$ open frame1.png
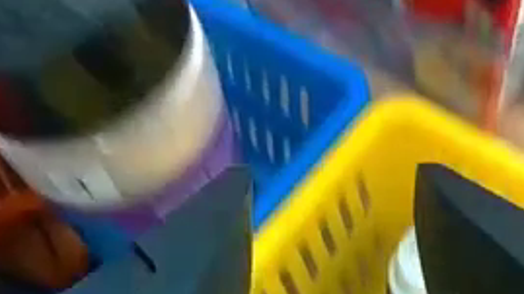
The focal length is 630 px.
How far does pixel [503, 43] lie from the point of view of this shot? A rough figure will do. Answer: I'd estimate 16 centimetres.
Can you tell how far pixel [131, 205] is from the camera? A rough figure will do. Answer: Roughly 13 centimetres from the viewpoint.
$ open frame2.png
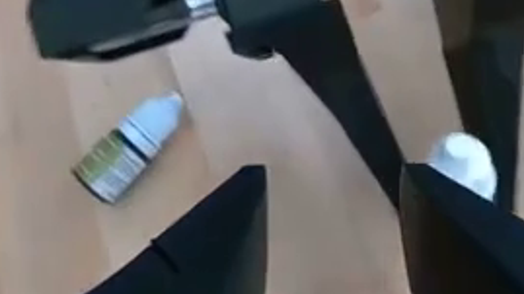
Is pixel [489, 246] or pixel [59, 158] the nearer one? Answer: Pixel [489, 246] is the nearer one.
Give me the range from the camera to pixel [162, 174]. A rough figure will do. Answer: Roughly 25 centimetres.
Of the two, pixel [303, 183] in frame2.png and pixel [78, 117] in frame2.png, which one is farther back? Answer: Pixel [78, 117] in frame2.png is farther.
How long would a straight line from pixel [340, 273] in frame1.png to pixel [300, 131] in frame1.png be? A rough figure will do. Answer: Straight line: 4 centimetres.
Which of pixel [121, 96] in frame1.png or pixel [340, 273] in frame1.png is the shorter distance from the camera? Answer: Pixel [121, 96] in frame1.png is in front.
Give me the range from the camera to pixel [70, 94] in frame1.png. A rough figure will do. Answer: Looks like 10 centimetres.
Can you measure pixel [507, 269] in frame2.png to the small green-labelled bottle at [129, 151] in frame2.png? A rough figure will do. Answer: Close to 18 centimetres.
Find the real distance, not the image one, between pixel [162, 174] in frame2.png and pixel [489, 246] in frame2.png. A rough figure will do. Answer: ~18 centimetres
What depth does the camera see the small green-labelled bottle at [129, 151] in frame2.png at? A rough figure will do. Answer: 24 centimetres, roughly.
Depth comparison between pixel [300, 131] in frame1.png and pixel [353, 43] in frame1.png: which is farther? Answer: The more distant is pixel [353, 43] in frame1.png.
